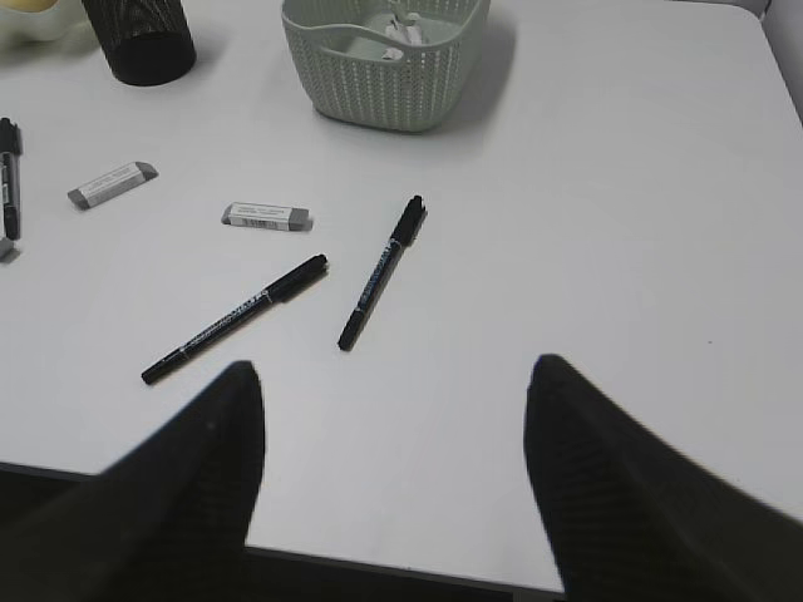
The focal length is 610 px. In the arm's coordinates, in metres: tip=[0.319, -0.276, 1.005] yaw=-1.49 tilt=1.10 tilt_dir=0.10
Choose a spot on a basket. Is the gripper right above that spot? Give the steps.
Basket: at (383, 63)
Where the gripper would land: below the picture
Offset right in the picture ≈ -0.011 m
Offset up in the picture ≈ 0.350 m
Picture right, in the arm's axes = (cos(yaw), sin(yaw)) = (cos(-1.49), sin(-1.49)) = (0.081, -0.997)
Picture up, in the arm's axes = (-sin(yaw), cos(yaw)) = (0.997, 0.081)
Move = offset right × picture right + offset up × picture up = -0.011 × (0.081, -0.997) + 0.350 × (0.997, 0.081) = (0.348, 0.039) m
Goal = tip + move = (0.319, -0.276) + (0.348, 0.039) = (0.667, -0.237) m
Distance to move = √(0.348² + 0.039²) = 0.350 m
Lined up (within 0.02 m)? 0.350 ≥ 0.02, so no
